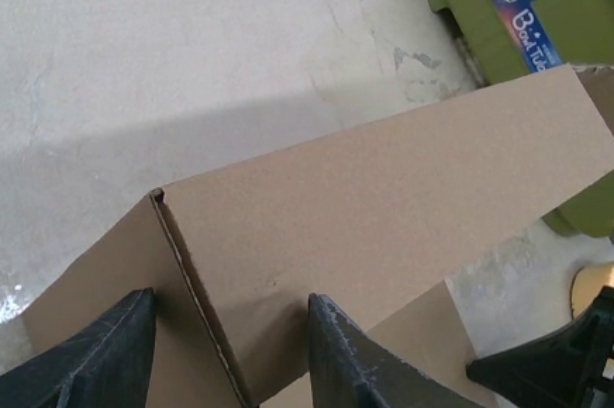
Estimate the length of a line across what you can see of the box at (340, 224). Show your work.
Real size ≈ 5.9 cm
Edges: (289, 148), (397, 309)
Size in the image = √((397 - 289)² + (309 - 148)²) = 194 px
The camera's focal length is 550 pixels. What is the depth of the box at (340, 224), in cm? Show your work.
Distance = focal length · real size / size in the image = 550 · 5.9 / 194 = 16.7 cm
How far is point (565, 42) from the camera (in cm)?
47.7
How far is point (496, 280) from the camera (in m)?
0.498
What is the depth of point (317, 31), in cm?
46.5
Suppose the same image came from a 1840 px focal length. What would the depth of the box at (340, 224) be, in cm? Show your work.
Distance = focal length · real size / size in the image = 1840 · 5.9 / 194 = 56.0 cm
